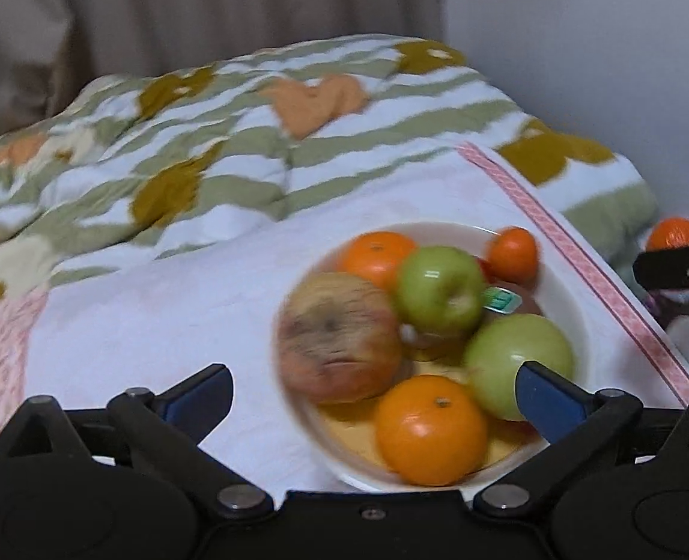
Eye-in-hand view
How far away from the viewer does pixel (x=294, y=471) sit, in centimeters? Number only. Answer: 24.6
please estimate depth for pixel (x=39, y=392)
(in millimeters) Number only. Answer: 293
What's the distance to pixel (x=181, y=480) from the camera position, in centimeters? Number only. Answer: 6.8
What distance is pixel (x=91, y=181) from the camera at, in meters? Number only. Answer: 0.775
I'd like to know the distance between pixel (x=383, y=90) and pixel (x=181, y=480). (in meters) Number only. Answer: 0.958
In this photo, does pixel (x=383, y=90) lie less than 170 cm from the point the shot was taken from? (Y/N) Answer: Y
